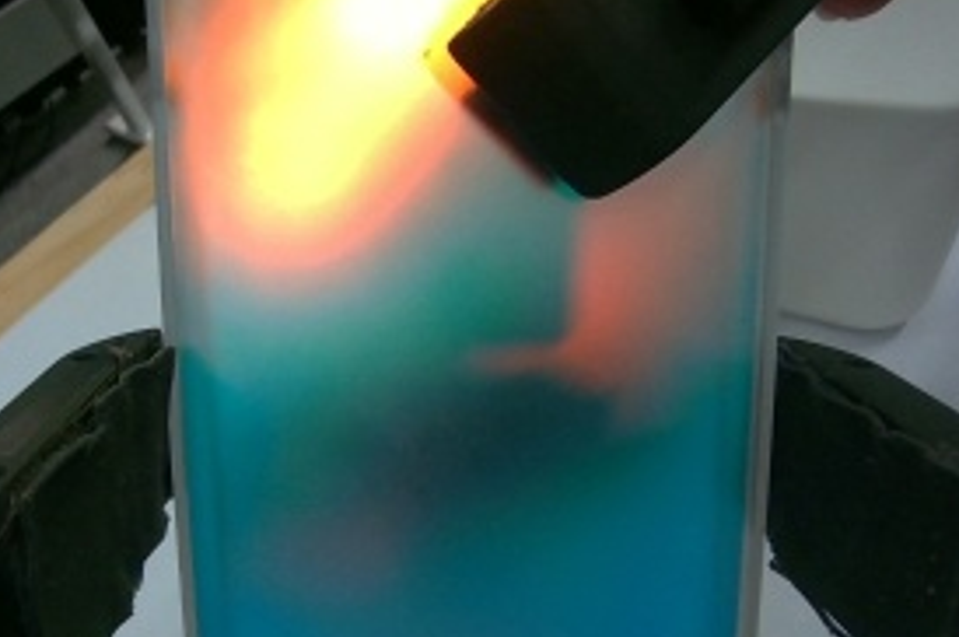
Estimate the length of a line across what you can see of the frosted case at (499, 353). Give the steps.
Physical size ≈ 6.6 cm
Opposite edges: (180, 353), (771, 353)
Size in the image = 771 - 180 = 591 px
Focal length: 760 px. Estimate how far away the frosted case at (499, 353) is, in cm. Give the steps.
Depth = focal length * physical size / size in the image = 760 * 6.6 / 591 = 8.5 cm
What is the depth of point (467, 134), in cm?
8.1
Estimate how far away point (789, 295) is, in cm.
26.0
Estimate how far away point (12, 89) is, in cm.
164.3
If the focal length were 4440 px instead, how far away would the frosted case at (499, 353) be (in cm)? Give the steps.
Depth = focal length * physical size / size in the image = 4440 * 6.6 / 591 = 49.6 cm
